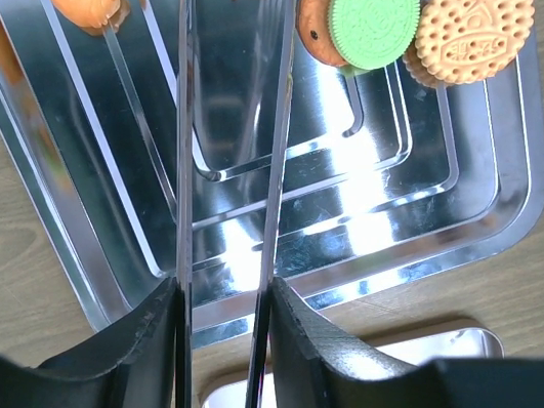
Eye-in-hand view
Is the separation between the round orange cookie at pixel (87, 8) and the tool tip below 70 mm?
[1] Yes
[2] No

[2] No

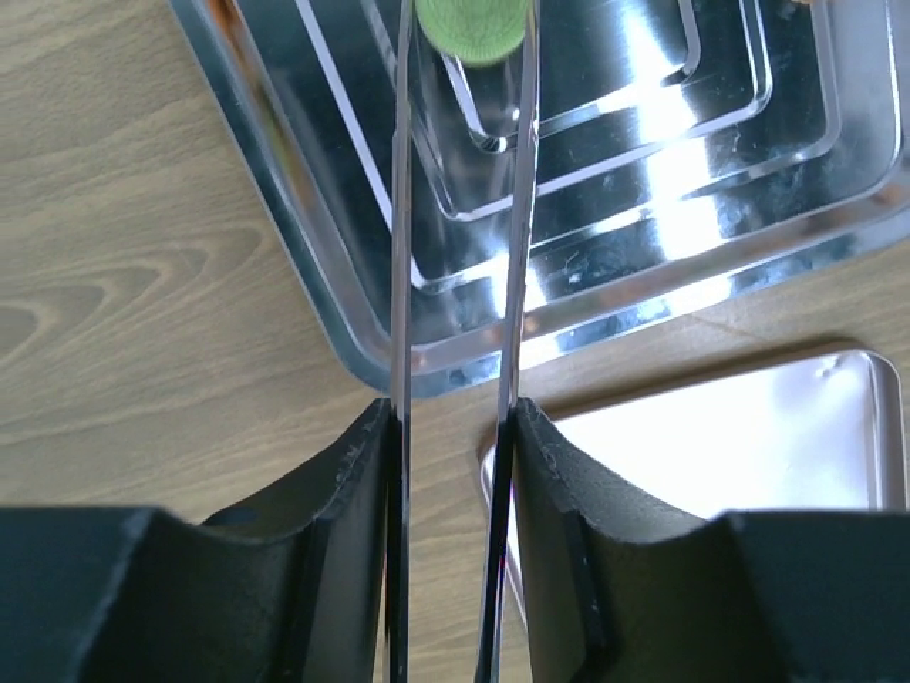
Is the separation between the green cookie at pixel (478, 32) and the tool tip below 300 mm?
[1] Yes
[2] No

[1] Yes

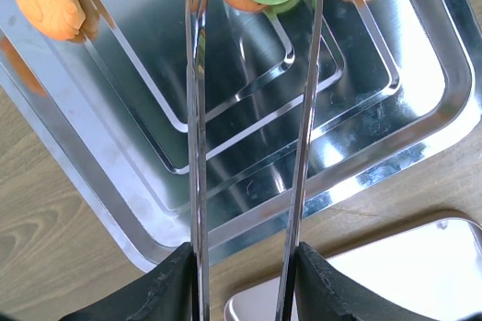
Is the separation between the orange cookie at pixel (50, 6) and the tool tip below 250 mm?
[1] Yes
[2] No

[1] Yes

